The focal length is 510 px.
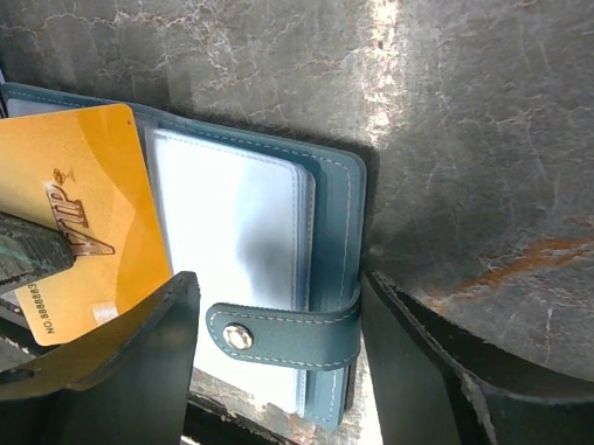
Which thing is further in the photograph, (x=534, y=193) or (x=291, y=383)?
(x=291, y=383)

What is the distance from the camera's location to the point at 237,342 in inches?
6.04

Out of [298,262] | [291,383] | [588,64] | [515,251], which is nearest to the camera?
[588,64]

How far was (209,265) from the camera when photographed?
0.171 metres

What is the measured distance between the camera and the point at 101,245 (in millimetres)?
169

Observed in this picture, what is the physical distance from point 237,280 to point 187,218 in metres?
0.026

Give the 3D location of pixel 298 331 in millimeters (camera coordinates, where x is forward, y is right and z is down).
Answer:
(148, 0, 32)

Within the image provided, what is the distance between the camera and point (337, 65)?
0.429 ft

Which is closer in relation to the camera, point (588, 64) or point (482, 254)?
point (588, 64)

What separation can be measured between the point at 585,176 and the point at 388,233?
0.051 meters

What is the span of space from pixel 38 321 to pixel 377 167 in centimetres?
13.0

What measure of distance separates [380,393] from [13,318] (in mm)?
289

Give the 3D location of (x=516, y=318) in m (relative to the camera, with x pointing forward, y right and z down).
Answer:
(0.133, 0.057, 0.025)

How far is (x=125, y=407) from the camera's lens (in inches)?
3.18

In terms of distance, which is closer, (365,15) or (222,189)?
(365,15)

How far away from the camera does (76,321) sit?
0.179 meters

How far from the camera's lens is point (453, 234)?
0.436 ft

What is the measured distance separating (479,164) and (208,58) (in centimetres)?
8.4

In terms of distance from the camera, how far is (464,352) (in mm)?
86

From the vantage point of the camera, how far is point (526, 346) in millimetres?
134

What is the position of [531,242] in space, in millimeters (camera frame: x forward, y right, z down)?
(123, 57, 5)

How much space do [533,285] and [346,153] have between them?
0.190ft

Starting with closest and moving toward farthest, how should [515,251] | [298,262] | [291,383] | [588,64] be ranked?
[588,64] → [515,251] → [298,262] → [291,383]
